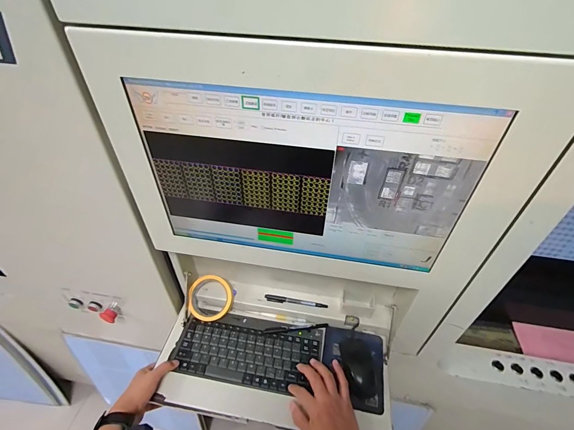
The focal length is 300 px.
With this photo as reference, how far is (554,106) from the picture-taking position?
28.4 cm

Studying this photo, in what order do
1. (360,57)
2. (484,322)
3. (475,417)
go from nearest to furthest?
(360,57) < (484,322) < (475,417)

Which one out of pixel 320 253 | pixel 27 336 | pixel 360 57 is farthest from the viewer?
pixel 27 336

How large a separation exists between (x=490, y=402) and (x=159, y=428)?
4.576 feet

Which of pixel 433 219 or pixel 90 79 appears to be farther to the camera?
pixel 433 219

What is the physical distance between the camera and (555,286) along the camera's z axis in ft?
3.286

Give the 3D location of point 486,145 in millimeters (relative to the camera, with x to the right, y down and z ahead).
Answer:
(210, -73, 319)

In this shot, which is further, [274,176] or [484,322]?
[484,322]

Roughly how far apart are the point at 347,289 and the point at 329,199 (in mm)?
316

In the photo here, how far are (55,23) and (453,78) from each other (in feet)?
1.285

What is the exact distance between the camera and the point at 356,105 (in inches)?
12.31

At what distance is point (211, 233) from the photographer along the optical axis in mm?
498

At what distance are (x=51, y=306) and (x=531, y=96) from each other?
1624 mm

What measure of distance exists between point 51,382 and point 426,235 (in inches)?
66.27

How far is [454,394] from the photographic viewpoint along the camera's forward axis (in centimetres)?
145.4

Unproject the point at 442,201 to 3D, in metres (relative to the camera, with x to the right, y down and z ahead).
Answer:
(0.191, -0.017, 0.373)

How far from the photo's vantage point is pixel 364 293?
64.8 cm

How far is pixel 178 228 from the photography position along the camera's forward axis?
19.70 inches

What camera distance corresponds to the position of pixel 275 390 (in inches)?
22.34

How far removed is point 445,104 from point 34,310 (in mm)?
1569

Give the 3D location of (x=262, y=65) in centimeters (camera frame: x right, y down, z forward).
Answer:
(-2.5, -14.7, 30.0)

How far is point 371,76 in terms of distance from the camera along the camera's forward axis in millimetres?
291

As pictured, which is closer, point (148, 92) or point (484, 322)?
point (148, 92)
